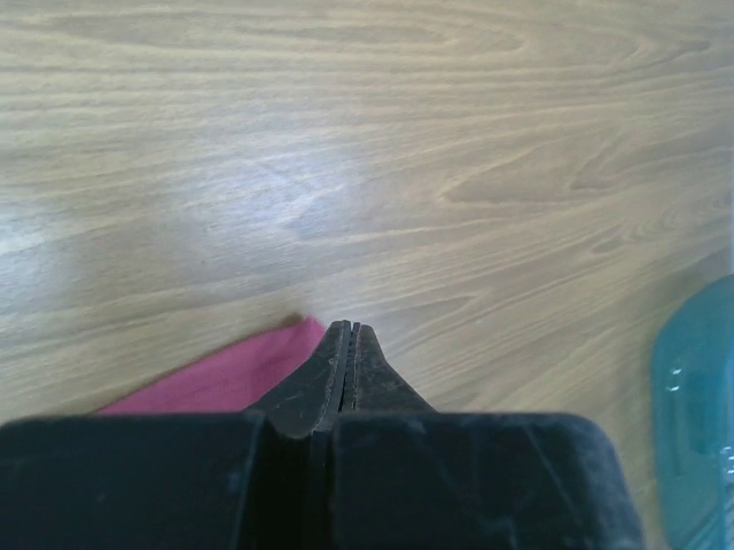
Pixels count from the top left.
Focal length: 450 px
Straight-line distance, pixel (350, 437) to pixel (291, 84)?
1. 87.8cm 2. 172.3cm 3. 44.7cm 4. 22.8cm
4

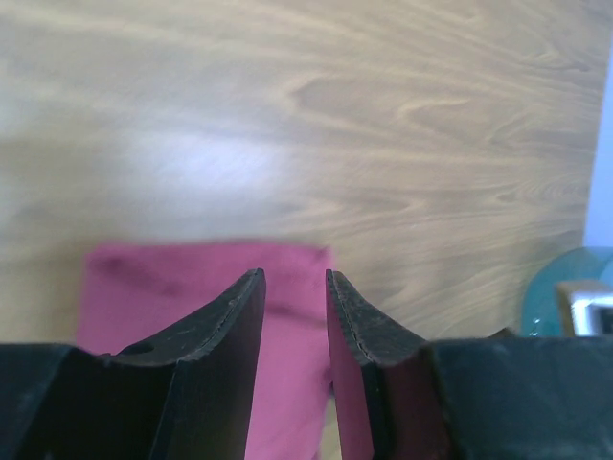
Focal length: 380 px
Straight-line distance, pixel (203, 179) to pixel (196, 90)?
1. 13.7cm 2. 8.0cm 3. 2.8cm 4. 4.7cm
4

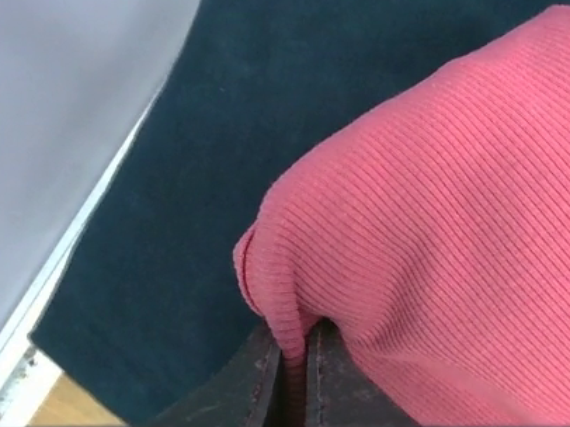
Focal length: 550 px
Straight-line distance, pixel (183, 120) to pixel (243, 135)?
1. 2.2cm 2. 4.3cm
1

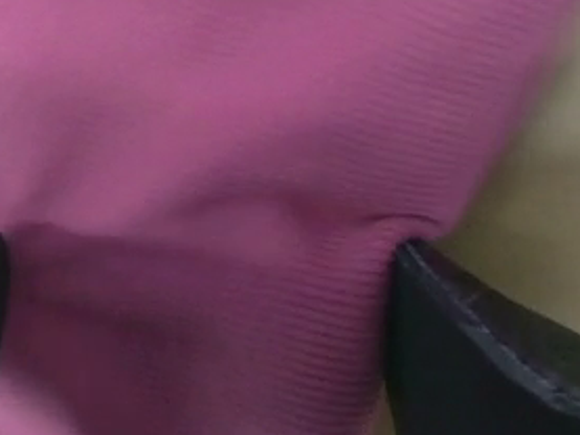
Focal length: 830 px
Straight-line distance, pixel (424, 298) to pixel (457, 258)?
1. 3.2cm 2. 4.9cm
1

